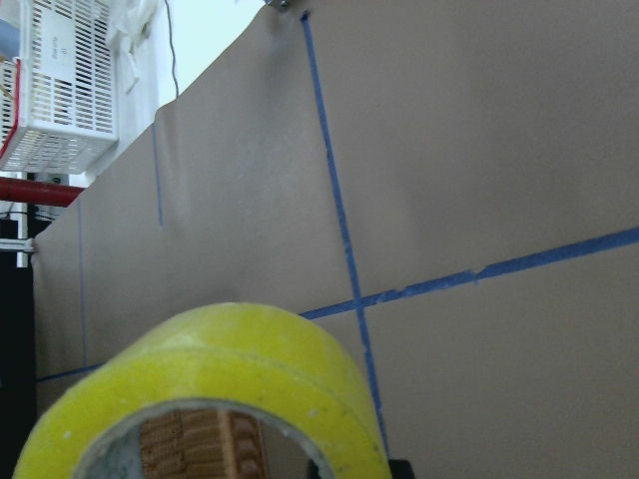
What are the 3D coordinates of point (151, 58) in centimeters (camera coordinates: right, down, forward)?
(-38.6, -41.0, 105.2)

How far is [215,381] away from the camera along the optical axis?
0.106 m

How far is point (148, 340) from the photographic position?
118 millimetres

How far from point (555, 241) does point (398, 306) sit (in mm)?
149

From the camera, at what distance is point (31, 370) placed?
1.284 m

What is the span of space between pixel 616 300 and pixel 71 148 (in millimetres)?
1236

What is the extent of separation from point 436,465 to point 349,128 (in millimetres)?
332

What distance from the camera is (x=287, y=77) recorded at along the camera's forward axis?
57.0 cm

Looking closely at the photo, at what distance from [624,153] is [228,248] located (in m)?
0.474

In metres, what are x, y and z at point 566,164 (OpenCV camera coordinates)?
(0.178, -0.053, 0.334)

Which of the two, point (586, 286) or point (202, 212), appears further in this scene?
point (202, 212)

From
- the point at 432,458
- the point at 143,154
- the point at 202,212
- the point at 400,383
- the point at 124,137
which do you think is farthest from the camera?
the point at 124,137

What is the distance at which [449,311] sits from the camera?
39.3 centimetres

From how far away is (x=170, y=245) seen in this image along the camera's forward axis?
0.763 meters

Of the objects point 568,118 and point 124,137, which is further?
point 124,137

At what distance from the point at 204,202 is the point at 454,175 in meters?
0.413

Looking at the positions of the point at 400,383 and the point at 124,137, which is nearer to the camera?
the point at 400,383

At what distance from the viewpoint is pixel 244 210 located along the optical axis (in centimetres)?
61.7

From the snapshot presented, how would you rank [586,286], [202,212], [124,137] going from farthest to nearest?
[124,137] → [202,212] → [586,286]

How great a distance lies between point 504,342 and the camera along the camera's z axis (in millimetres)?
358

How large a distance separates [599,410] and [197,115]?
0.641 metres

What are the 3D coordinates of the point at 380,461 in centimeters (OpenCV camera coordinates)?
(1.4, 5.3, 10.8)

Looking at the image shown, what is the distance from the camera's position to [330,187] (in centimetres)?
50.5
